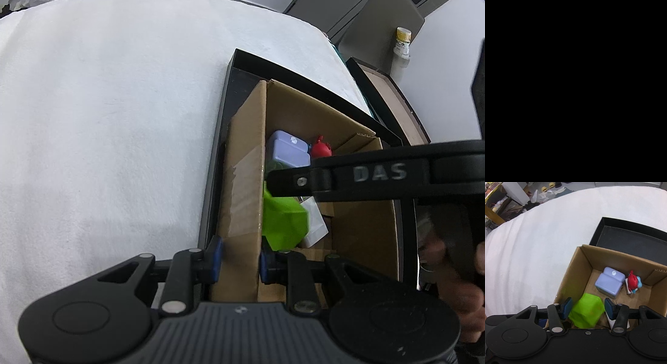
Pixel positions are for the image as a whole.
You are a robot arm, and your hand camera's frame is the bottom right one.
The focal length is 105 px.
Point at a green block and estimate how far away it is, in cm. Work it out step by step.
Position in the image: (587, 312)
Opposite edges: (575, 303), (599, 319)
Size in pixels = √((599 - 575)² + (319 - 303)²) = 29 px
Actual size ≈ 5.0 cm
Depth = focal length · actual size / size in pixels = 105 · 5.0 / 29 = 18.1 cm
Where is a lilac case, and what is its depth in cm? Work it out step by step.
Position in the image: (609, 281)
Opposite edges: (599, 276), (621, 287)
Size in pixels = √((621 - 599)² + (287 - 276)²) = 25 px
Actual size ≈ 4.5 cm
Depth = focal length · actual size / size in pixels = 105 · 4.5 / 25 = 18.9 cm
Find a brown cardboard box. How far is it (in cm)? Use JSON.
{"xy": [581, 260], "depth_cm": 18.0}
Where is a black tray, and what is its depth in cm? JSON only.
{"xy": [634, 241], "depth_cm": 24.7}
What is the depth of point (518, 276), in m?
0.306
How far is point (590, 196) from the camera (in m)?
0.332
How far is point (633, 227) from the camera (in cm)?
24.4
